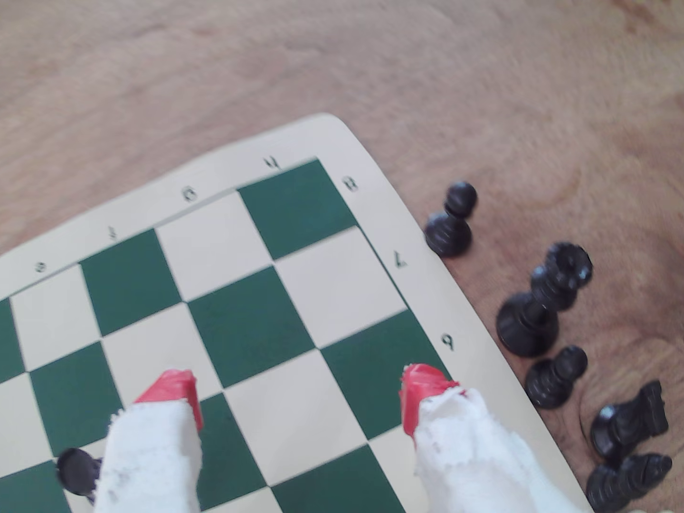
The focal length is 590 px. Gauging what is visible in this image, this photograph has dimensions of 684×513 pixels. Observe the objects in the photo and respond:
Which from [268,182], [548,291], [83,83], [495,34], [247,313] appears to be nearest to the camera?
[548,291]

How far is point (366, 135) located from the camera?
0.830 feet

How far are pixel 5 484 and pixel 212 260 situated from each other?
0.129m

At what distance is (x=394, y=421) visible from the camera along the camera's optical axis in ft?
0.637

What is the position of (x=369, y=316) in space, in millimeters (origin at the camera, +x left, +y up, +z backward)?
(-10, -22, -213)

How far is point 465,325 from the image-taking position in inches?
8.33

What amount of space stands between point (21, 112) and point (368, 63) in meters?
0.188

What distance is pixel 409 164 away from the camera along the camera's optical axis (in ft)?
0.807

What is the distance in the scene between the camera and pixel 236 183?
23.9cm

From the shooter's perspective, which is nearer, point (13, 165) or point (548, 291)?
point (548, 291)

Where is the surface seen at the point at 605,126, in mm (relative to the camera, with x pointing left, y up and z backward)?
(-132, 67, -263)

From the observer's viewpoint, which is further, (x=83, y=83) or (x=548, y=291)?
(x=83, y=83)

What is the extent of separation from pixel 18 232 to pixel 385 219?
0.165 meters

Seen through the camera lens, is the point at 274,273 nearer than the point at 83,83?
Yes

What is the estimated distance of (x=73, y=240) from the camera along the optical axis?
226 mm

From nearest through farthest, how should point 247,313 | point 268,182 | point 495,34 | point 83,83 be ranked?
point 247,313 < point 268,182 < point 83,83 < point 495,34

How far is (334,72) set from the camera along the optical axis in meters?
0.272

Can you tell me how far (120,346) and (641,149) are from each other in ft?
0.839

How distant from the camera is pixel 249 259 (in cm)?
22.3

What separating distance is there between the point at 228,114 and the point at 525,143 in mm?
137

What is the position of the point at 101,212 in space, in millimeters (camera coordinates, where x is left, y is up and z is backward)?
(103, 19, -233)

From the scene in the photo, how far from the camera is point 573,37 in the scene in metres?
0.299

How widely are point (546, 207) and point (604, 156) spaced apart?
50 mm
